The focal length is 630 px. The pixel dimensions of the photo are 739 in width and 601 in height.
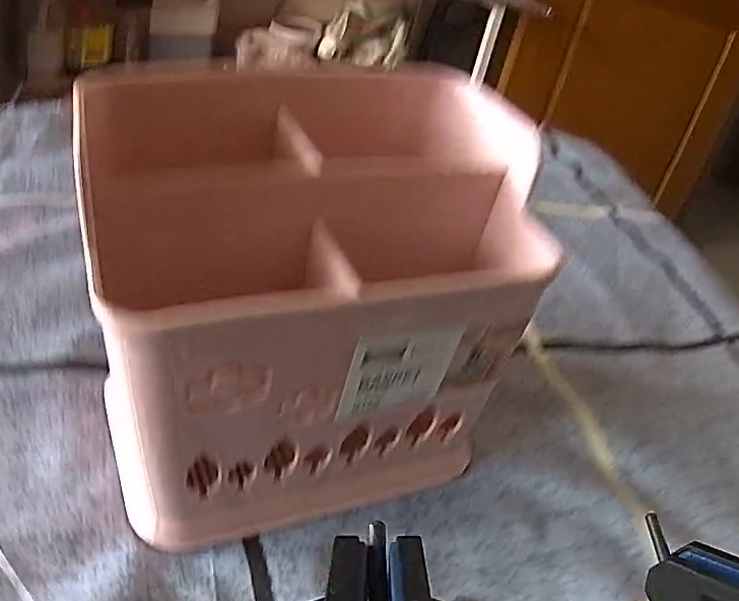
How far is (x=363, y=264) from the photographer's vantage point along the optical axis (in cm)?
21.7

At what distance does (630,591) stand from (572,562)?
0.098ft

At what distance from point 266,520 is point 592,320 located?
0.237 meters

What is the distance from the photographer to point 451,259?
0.770ft

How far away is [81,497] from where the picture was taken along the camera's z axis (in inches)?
8.43

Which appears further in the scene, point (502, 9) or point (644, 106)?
point (644, 106)

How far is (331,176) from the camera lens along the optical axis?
19.4 cm

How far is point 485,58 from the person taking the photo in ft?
4.105

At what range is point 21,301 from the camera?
28.5 centimetres

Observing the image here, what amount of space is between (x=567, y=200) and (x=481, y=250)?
0.288 m

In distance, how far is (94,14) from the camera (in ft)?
4.073

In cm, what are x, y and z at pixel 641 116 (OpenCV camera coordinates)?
(73.6, -52.9, 156.0)

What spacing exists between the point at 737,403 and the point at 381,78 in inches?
11.17

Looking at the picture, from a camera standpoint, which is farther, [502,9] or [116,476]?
[502,9]

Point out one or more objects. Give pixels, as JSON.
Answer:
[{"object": "pink plastic utensil caddy", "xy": [308, 292]}]

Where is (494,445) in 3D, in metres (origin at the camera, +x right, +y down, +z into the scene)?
(0.057, 0.065, 0.275)

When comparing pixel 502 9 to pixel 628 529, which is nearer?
pixel 628 529

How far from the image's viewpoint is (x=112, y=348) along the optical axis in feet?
0.501
